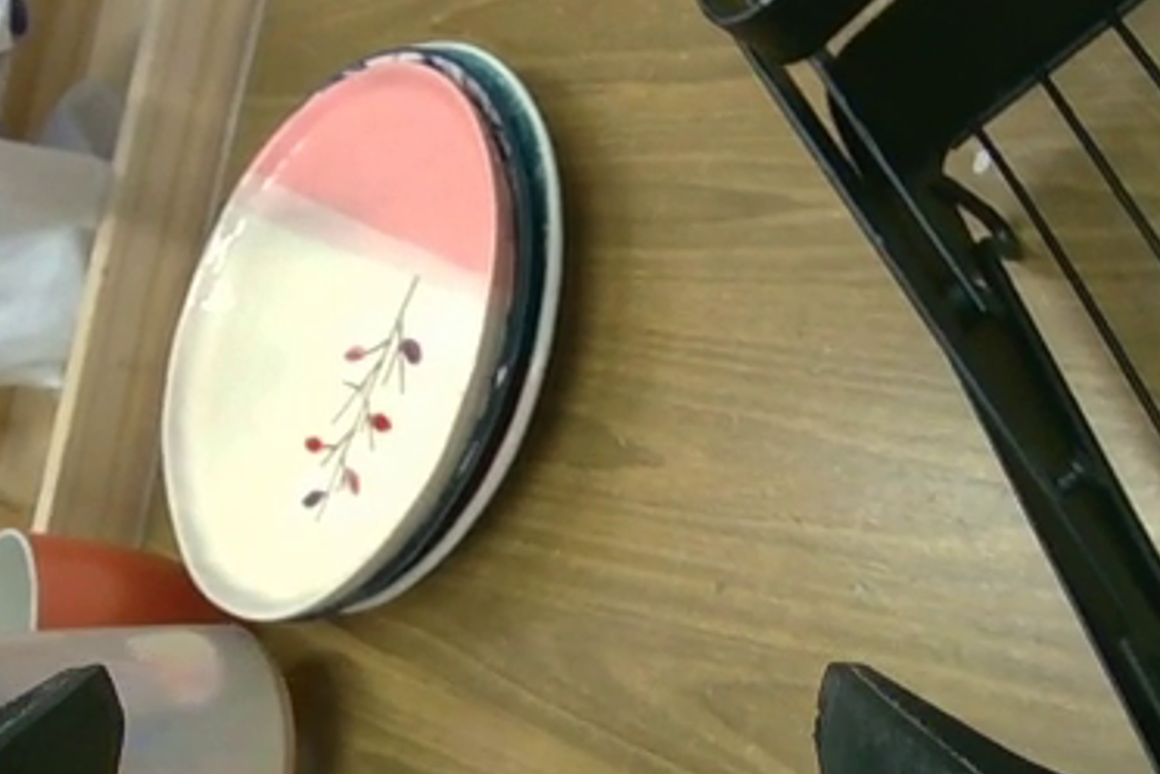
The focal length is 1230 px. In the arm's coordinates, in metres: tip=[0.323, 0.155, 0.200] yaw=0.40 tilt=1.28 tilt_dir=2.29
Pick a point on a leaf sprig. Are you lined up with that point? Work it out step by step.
Leaf sprig: at (374, 418)
Where the gripper would land if lowered straight down: (1094, 767)
Gap right in the image ≈ -0.205 m
Gap up in the image ≈ 0.130 m
Image right, in the arm's axes = (cos(yaw), sin(yaw)) = (cos(0.40), sin(0.40)) = (0.921, 0.389)
Image up, in the arm's axes = (-sin(yaw), cos(yaw)) = (-0.389, 0.921)
Move = gap right × image right + gap up × image up = -0.205 × (0.921, 0.389) + 0.130 × (-0.389, 0.921) = (-0.239, 0.040) m
Goal = tip + move = (0.323, 0.155) + (-0.239, 0.040) = (0.084, 0.195) m
Distance to move = √((-0.239)² + 0.040²) = 0.242 m
Lined up (within 0.02 m)? 0.242 ≥ 0.02, so no
